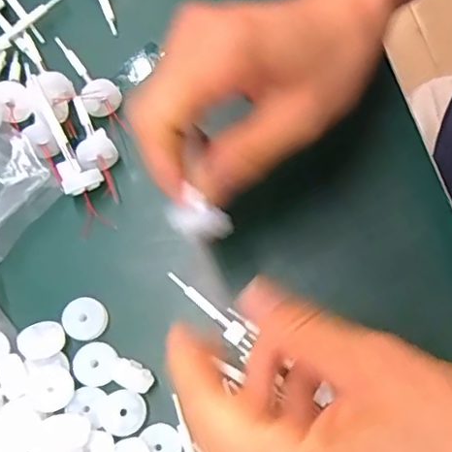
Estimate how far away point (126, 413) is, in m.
0.269
